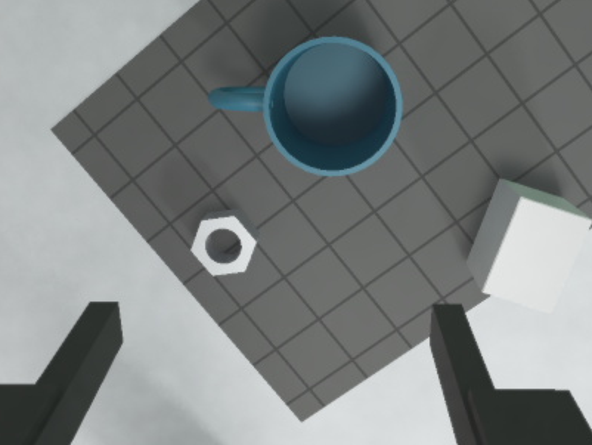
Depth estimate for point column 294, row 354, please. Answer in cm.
46.9 centimeters.

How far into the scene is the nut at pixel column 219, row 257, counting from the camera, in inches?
17.4 inches.

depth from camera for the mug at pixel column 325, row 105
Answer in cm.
41.5 centimeters.

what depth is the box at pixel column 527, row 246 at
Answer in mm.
379 millimeters.

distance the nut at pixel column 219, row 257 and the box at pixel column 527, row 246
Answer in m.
0.199 meters.

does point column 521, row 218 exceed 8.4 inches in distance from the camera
Yes.

